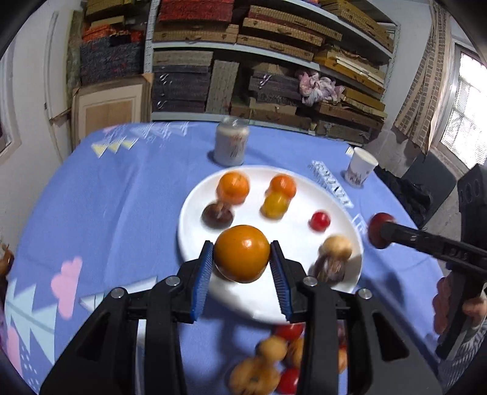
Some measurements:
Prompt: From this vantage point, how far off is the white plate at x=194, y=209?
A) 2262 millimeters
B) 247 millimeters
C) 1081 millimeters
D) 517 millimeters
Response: B)

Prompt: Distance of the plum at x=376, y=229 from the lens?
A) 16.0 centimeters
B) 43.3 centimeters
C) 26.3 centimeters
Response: A)

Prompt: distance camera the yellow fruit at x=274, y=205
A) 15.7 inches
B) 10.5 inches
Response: B)

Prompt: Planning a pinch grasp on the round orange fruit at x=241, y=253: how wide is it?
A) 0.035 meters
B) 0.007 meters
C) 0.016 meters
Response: A)

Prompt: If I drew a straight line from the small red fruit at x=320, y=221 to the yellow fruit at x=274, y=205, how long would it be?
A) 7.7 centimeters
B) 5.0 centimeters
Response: A)

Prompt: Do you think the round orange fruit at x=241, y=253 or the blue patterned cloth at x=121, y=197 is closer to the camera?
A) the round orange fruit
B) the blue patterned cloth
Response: A)

